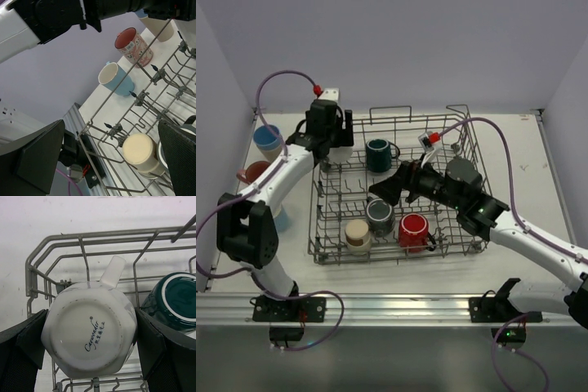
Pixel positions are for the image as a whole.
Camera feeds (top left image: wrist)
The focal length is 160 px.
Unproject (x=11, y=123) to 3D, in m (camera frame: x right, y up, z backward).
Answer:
(-0.181, -0.055, -0.353)

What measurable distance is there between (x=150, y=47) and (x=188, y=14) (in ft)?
1.249

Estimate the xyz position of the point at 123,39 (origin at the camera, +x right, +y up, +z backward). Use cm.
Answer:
(8.9, 20.0, -54.5)

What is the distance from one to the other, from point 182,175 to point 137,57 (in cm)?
48.6

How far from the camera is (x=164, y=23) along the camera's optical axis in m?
0.494

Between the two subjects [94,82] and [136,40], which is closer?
[136,40]

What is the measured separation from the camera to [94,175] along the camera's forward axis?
1.595ft

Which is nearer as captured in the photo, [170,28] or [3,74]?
[170,28]

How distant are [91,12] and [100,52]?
493 mm

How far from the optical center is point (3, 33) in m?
0.214

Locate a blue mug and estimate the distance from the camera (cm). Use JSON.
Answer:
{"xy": [114, 79], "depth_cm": 48.5}

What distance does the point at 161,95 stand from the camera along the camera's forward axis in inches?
18.29

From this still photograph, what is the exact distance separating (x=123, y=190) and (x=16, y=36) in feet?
1.014

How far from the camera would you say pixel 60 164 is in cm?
65.6

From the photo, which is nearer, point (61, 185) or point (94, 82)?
point (61, 185)

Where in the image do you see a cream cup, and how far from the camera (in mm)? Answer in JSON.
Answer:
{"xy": [141, 152], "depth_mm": 288}

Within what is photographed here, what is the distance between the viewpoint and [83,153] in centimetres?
51.7

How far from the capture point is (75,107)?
0.758m

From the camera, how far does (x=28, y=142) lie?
0.093m
